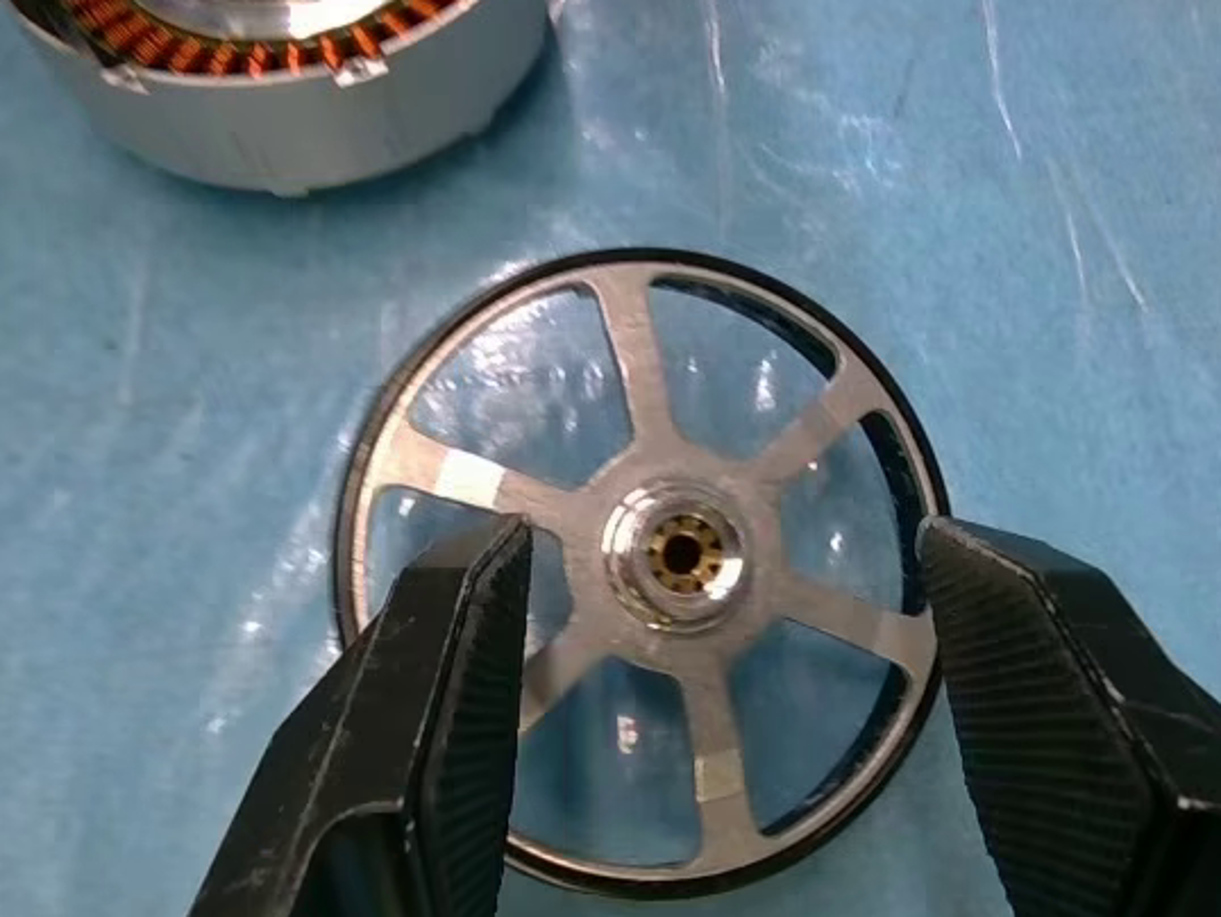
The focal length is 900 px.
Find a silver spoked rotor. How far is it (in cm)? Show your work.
Position in the image: (677, 573)
Edges: (470, 310), (848, 818)
Size in pixels = √((848 − 470)² + (818 − 310)²) = 633 px
True size ≈ 8.1 cm
Distance = focal length × true size ÷ size in pixels = 900 × 8.1 ÷ 633 = 11.5 cm
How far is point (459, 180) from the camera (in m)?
0.165
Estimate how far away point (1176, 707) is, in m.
0.066
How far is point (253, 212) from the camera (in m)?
0.163
